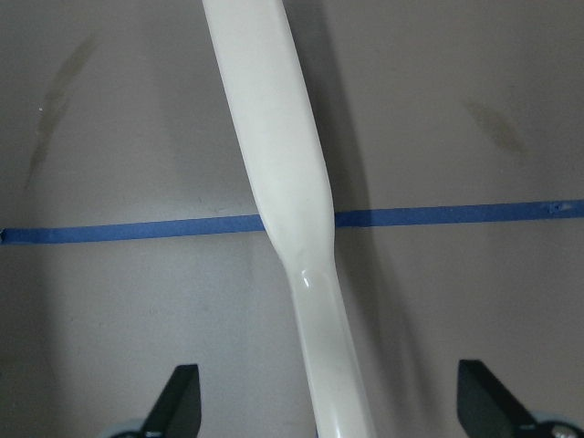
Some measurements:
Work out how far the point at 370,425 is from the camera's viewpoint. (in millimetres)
197 mm
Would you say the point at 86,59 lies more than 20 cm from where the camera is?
yes
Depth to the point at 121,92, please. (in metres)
0.268 m
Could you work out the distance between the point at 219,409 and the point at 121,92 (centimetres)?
20.7 cm
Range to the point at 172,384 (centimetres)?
13.0 cm
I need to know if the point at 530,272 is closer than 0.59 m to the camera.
yes
